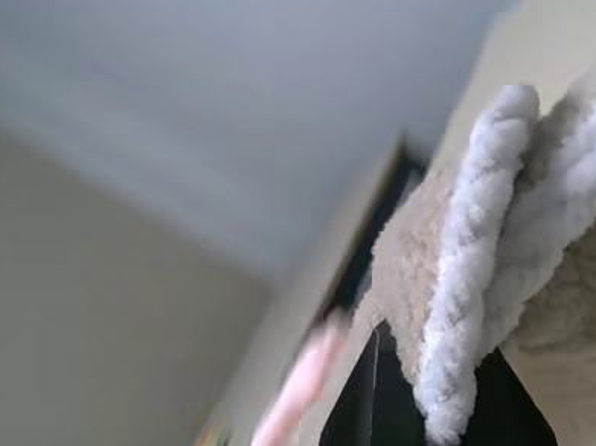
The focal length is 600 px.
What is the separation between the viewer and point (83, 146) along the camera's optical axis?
8.901 feet

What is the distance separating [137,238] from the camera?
104.29 inches

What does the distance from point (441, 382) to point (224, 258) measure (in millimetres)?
2646

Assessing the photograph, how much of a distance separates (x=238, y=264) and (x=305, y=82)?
109.4 centimetres

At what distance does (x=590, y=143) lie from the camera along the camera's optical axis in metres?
0.087

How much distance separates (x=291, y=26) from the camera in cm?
168.8

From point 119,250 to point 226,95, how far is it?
0.935m

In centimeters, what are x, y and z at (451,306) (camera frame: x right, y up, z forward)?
(2.3, -1.2, 8.6)

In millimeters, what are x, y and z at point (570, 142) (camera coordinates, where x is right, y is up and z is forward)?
(42, 12, 90)

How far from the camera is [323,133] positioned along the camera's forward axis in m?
1.983

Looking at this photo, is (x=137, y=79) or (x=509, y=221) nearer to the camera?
(x=509, y=221)

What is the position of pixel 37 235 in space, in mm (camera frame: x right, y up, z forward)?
(-1045, -57, 2563)

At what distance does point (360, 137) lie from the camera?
192.9 centimetres

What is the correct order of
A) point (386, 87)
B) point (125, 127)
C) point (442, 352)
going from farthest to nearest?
point (125, 127), point (386, 87), point (442, 352)

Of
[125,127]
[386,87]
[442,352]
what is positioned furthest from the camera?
[125,127]

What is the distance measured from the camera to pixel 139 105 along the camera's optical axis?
7.550ft

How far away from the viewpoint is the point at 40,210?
260.0cm

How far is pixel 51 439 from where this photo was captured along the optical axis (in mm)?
2317

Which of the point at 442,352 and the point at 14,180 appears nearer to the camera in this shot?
the point at 442,352

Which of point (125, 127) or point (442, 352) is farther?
point (125, 127)

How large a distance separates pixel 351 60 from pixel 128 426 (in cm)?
164.3

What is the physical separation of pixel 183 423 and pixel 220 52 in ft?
4.735

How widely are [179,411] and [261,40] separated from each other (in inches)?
58.64
